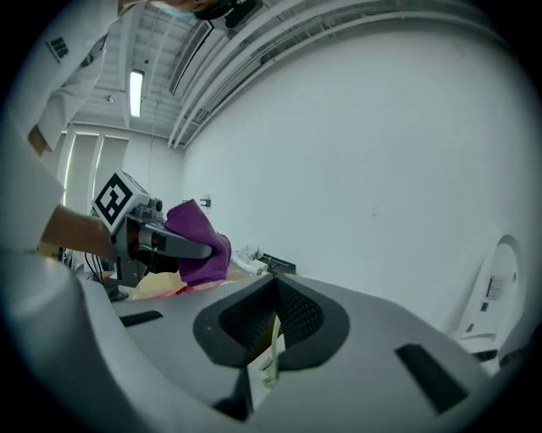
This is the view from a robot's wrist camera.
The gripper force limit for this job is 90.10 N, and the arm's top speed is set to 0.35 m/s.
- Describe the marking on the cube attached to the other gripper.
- It has a black and white square marker pattern, like a simple blocky code.
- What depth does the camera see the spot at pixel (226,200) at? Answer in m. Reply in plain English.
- I'd say 1.272 m.
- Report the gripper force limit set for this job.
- The gripper force limit is 90.10 N.
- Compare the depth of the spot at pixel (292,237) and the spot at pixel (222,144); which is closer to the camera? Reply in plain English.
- The spot at pixel (292,237) is the nearer one.
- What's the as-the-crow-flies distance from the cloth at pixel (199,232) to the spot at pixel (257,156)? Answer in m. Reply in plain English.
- I get 0.975 m.
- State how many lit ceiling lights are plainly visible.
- There is one lit ceiling light.
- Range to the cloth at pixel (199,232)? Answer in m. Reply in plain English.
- The depth is 0.159 m.
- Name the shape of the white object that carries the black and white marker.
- It is shaped like a cube.
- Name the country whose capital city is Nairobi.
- Kenya
